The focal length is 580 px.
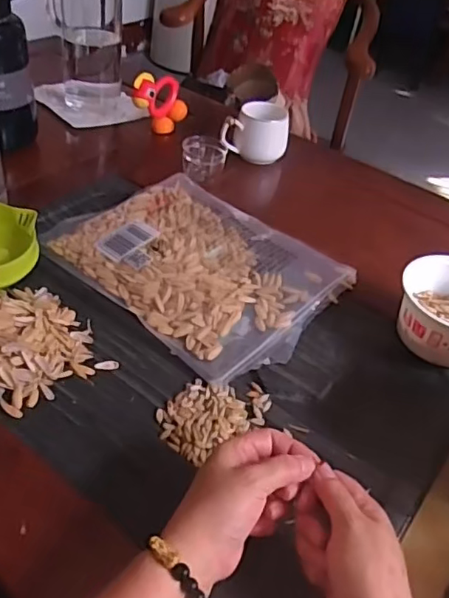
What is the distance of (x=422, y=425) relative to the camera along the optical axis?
54.8 centimetres

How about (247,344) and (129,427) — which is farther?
(247,344)

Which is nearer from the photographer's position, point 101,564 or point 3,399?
point 101,564

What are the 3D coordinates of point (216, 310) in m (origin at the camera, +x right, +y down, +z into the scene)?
(-0.008, 0.012, 0.619)

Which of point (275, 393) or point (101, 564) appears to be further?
point (275, 393)

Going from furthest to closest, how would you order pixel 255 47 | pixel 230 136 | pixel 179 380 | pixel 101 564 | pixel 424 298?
pixel 255 47 > pixel 230 136 > pixel 424 298 > pixel 179 380 > pixel 101 564

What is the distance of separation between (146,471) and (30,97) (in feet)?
1.863

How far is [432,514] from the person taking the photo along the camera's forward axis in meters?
0.471

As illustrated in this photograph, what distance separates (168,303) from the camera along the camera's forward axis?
62.1cm

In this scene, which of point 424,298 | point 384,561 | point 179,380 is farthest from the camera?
point 424,298

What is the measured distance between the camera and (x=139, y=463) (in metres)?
0.478

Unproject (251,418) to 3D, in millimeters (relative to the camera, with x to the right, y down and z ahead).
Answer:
(25, 110, 535)

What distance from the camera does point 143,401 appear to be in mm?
534

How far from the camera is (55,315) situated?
58.4 cm

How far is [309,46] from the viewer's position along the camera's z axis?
155.2 centimetres

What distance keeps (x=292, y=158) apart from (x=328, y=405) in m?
0.493

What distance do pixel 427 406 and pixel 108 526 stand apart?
321 millimetres

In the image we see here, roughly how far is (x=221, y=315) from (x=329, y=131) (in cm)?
120.8

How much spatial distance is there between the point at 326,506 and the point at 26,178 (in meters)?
0.686

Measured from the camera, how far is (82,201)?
76.0 cm

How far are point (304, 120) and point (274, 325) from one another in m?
1.026

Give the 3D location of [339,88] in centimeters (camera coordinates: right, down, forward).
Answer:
(32.6, -59.7, 164.0)

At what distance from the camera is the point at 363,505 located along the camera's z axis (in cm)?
39.2
